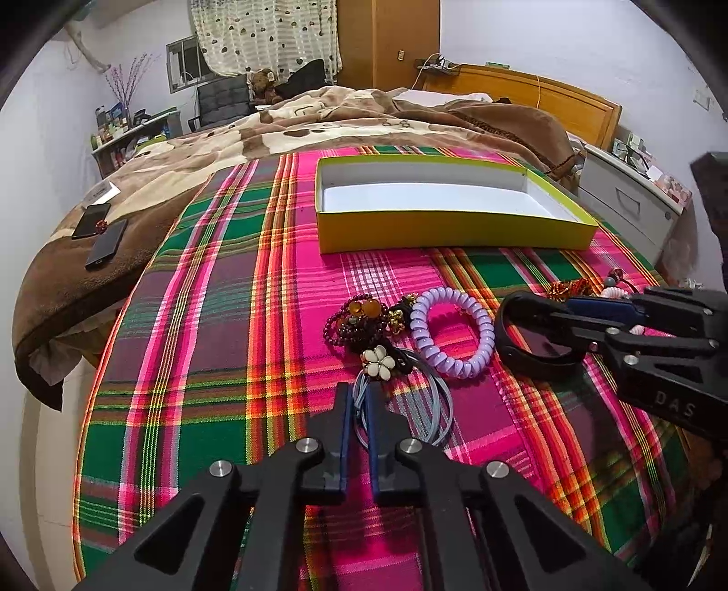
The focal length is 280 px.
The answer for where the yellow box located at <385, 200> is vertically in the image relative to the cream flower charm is up.
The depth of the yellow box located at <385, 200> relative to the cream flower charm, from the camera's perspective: farther.
